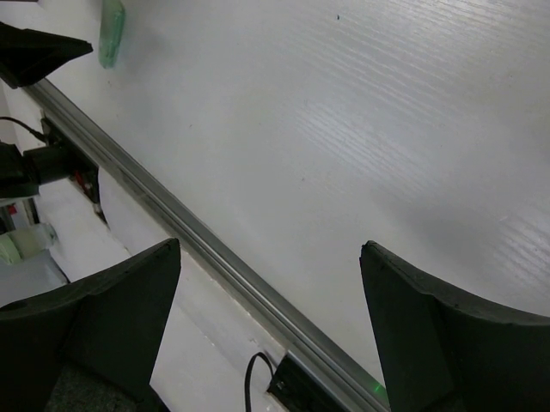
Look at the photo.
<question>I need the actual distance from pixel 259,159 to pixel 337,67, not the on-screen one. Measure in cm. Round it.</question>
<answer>11 cm</answer>
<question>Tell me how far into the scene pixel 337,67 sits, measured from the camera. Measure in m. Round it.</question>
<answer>Pixel 337,67 sits about 0.22 m away.</answer>
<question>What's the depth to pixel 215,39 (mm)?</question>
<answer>About 282 mm from the camera.</answer>
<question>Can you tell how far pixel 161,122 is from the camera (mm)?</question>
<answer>380 mm from the camera.</answer>
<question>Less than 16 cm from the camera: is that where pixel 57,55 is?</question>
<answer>No.</answer>
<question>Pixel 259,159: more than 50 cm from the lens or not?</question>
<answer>No.</answer>
